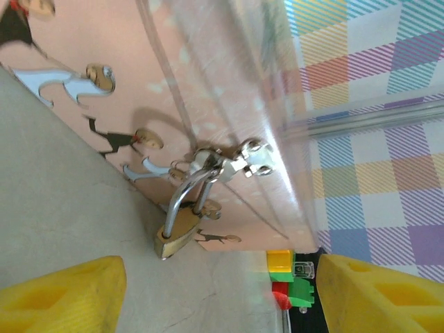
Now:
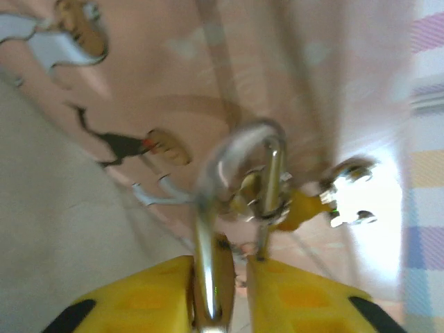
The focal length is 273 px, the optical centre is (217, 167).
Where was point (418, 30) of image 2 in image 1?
[352, 63]
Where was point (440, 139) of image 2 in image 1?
[379, 152]
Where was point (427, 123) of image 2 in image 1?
[368, 139]
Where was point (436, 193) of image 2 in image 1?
[377, 198]
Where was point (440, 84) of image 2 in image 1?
[375, 106]
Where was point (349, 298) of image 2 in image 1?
on the gripper
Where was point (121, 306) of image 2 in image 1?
on the gripper
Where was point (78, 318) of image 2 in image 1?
on the gripper
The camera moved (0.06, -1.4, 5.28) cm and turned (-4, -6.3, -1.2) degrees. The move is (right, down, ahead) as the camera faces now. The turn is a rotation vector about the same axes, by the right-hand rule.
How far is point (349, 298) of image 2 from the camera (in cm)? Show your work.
Same point in image 1: it moves with the camera, so can't triangulate
Depth by eye ≈ 6.2 cm
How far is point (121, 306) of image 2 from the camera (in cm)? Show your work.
Same point in image 1: it moves with the camera, so can't triangulate
Depth by eye ≈ 6.5 cm
